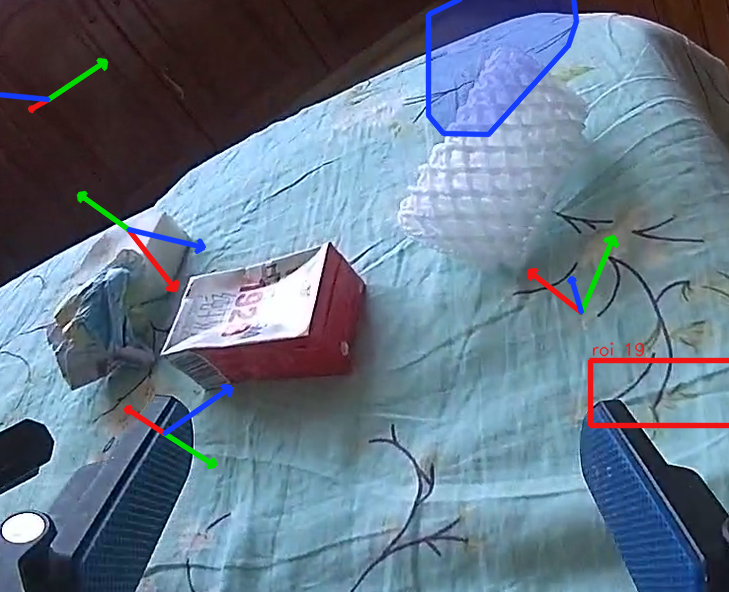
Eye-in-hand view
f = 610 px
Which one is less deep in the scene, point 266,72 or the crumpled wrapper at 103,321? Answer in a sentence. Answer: Looking at point 266,72 and the crumpled wrapper at 103,321, the camera sits closer to the crumpled wrapper at 103,321.
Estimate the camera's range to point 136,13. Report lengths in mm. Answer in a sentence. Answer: In this image, the depth of point 136,13 is roughly 1238 mm.
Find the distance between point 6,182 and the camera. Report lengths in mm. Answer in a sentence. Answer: The range from the camera to point 6,182 is 1339 mm.
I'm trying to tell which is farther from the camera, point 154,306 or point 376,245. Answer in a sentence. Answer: Comparing point 154,306 with point 376,245, the object at greater depth is point 154,306.
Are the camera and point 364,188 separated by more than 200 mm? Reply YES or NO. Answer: YES
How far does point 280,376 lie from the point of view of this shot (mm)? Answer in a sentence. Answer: The depth of point 280,376 is 263 mm.
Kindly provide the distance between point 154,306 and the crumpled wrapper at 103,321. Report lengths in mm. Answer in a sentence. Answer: A string stretched from point 154,306 to the crumpled wrapper at 103,321 would measure 41 mm.
